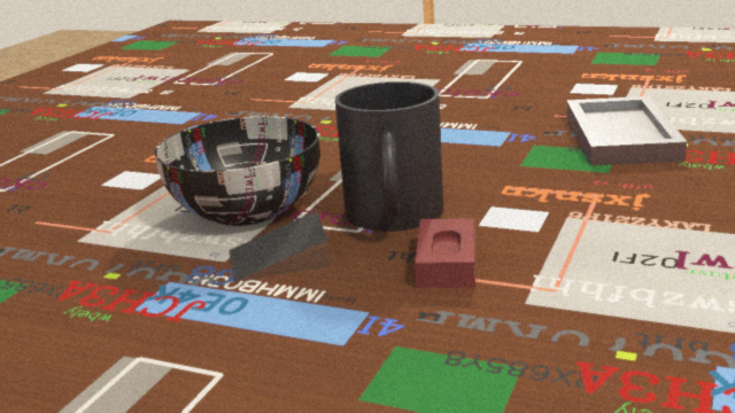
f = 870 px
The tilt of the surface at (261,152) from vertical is 26 degrees.
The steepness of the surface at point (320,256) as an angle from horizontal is 90 degrees.
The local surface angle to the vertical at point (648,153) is 0 degrees.
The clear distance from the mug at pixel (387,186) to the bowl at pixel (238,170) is 17 millimetres.
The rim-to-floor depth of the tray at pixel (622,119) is 8 millimetres.
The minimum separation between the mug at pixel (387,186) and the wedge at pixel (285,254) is 29 millimetres.
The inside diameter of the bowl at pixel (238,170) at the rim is 122 millimetres.
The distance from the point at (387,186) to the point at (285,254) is 83 millimetres.
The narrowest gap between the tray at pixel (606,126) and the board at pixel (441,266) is 171 millimetres.
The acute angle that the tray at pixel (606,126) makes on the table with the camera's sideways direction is 87 degrees.
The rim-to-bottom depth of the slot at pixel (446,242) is 5 millimetres.
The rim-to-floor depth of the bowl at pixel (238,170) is 51 millimetres.
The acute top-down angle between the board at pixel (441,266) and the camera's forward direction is 8 degrees.
